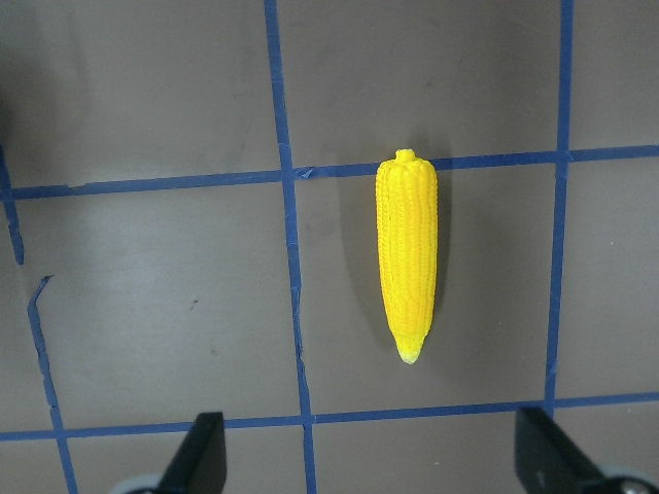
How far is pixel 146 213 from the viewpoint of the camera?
0.417 metres

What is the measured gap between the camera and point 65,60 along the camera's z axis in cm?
38.6

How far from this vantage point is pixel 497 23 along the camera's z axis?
1.258ft

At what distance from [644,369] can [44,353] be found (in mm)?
576

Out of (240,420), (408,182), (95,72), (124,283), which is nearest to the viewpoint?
(408,182)

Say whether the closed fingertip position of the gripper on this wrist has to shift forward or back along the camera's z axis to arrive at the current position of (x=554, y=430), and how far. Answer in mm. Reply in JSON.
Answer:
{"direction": "back", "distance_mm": 32}

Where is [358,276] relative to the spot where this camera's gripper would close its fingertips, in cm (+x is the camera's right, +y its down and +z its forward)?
(1.0, -3.0, 27.4)

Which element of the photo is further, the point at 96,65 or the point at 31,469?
the point at 31,469

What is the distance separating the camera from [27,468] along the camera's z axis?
0.480 meters

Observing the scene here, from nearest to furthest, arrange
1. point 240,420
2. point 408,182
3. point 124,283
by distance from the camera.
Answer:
1. point 408,182
2. point 124,283
3. point 240,420

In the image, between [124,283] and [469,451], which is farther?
[469,451]

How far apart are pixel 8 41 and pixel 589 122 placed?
48.4cm

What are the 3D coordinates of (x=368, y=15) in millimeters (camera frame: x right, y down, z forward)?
(26, -183, 381)

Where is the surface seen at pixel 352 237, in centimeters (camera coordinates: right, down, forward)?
(1.5, -0.6, 42.5)

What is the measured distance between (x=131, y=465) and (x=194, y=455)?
43.6cm

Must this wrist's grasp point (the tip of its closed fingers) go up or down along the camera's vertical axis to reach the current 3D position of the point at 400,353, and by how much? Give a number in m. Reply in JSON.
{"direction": "down", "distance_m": 0.039}

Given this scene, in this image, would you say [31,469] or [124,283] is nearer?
[124,283]

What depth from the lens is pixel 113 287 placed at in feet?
1.422

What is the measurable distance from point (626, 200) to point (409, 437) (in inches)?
11.87

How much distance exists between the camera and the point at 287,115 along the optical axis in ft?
1.309

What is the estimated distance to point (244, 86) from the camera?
393 millimetres

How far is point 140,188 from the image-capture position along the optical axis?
41.2 centimetres

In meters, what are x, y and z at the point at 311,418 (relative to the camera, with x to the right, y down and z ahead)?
(-0.024, 0.172, 0.469)

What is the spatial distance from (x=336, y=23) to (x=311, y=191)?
13.8 centimetres

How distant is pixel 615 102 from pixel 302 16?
0.270 m

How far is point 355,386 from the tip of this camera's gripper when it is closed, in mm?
311

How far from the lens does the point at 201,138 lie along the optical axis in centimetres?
40.3
